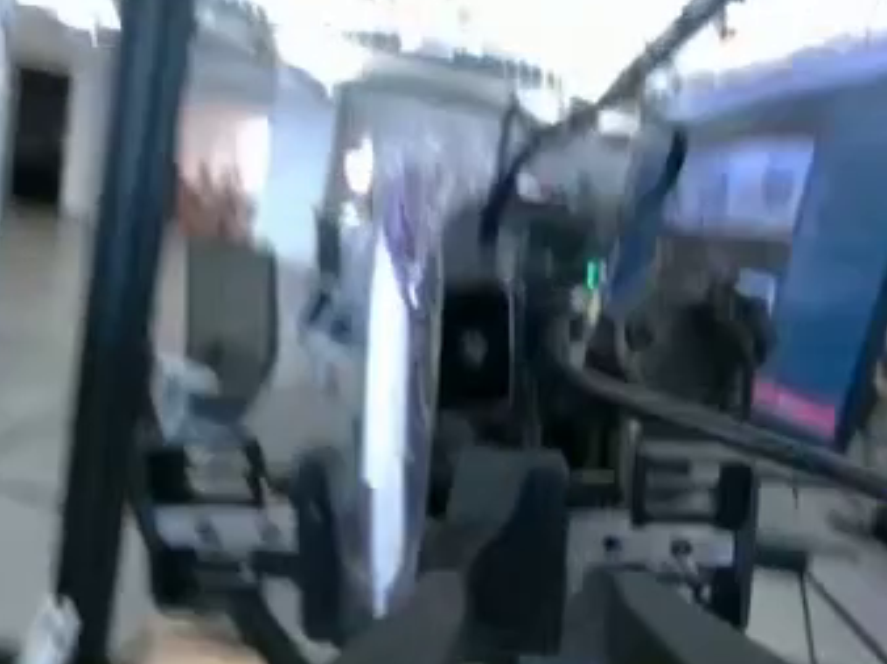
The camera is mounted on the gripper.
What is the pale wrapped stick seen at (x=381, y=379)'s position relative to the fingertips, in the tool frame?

It needs 25 mm left, 11 mm up and 69 mm forward.

